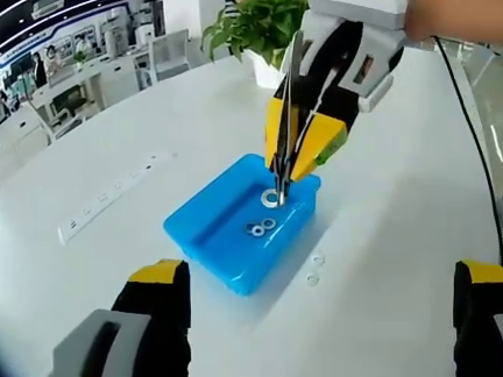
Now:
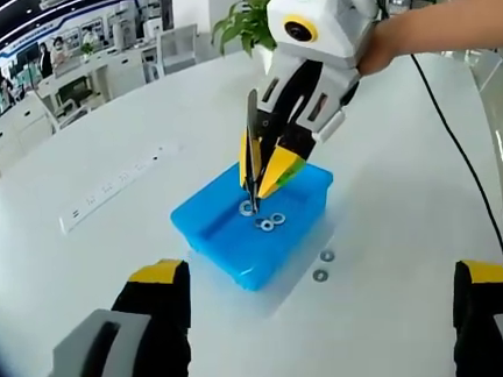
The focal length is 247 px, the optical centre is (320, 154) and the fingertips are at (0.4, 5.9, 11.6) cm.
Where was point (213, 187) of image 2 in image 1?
[206, 194]
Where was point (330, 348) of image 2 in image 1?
[323, 350]
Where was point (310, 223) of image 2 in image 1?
[300, 228]
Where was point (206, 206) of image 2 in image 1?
[199, 213]
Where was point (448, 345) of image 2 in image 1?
[442, 345]
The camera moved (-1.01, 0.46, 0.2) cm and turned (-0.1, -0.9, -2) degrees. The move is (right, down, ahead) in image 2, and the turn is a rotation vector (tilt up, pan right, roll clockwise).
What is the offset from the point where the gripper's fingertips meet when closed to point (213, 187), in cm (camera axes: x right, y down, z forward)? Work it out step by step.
Same point in image 1: (206, 194)
Lens distortion: too large to triangulate
Depth by eye ≈ 27.8 cm
Right of the camera ≈ -12.9 cm
Down from the camera ≈ 4.0 cm
Offset = (right, down, depth) - fingertips = (-12.9, 4.0, 27.8) - (0.4, 5.9, 11.6) = (-13.3, -1.9, 16.2) cm
If I closed now, would that point be between the fingertips? no
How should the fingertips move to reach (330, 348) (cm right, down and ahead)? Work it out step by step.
Same point in image 1: (323, 350)
Lens distortion: too large to triangulate
Depth by eye ≈ 17.2 cm
Right of the camera ≈ 0.9 cm
Down from the camera ≈ 17.5 cm
Offset = (right, down, depth) - fingertips = (0.9, 17.5, 17.2) - (0.4, 5.9, 11.6) = (0.5, 11.6, 5.6) cm
If I closed now, would that point be between the fingertips? no
